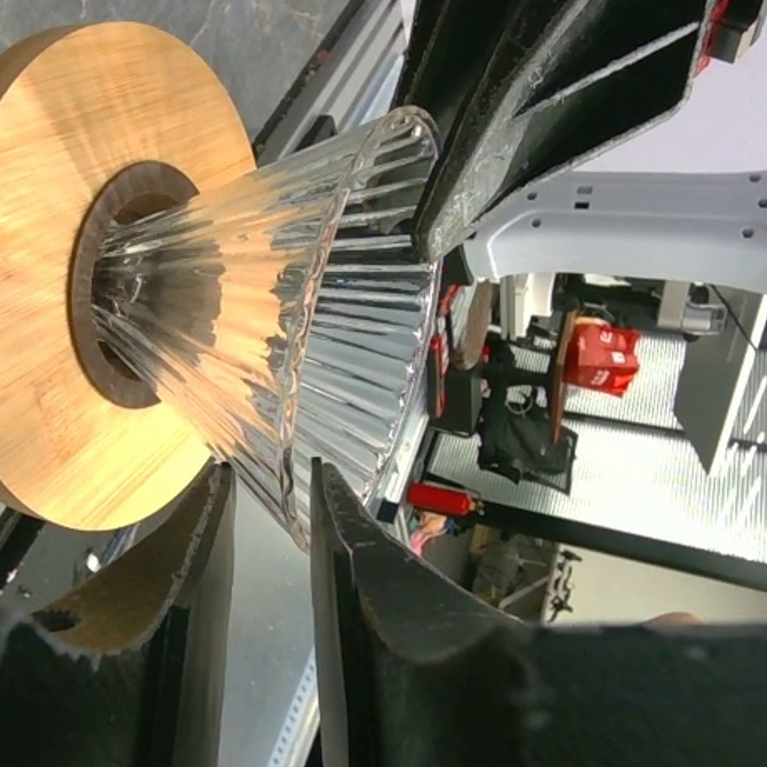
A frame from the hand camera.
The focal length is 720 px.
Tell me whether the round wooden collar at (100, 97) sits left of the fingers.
Yes
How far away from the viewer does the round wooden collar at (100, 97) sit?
150 mm
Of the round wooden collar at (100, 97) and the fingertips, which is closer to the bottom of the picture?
The fingertips
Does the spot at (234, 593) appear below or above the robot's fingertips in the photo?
Below
